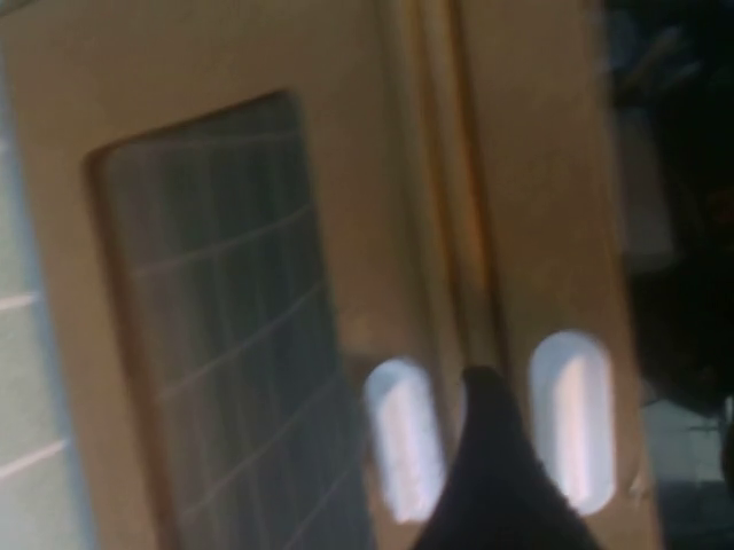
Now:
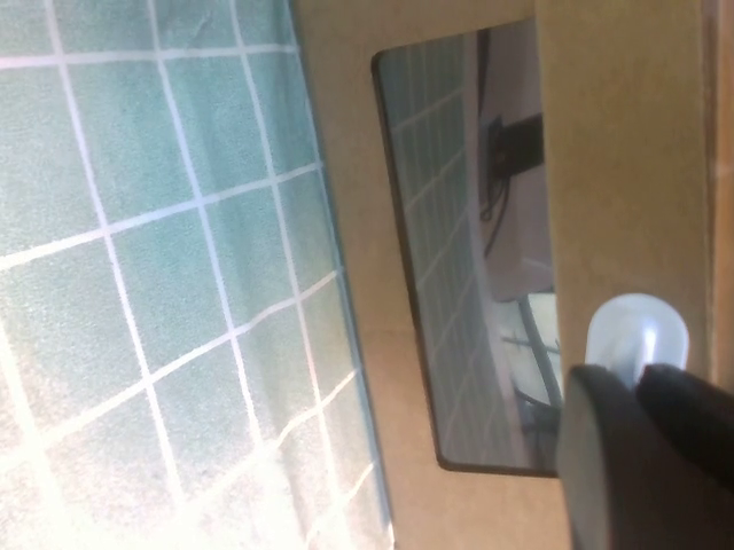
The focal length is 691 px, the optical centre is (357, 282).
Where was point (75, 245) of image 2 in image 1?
out of view
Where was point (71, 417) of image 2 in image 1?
out of view
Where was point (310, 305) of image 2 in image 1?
[22, 484]
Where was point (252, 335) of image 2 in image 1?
out of view
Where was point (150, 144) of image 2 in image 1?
out of view
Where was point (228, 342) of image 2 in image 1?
out of view
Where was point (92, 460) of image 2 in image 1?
out of view
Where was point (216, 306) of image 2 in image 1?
out of view
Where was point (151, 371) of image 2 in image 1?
out of view
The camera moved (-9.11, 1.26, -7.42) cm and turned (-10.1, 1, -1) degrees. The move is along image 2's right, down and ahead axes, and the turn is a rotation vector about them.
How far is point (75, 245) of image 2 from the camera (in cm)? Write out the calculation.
Same point in image 1: out of view, so can't triangulate
Depth ≈ 20.5 cm
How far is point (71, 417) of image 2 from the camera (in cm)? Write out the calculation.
Same point in image 1: out of view, so can't triangulate
Depth ≈ 20.1 cm
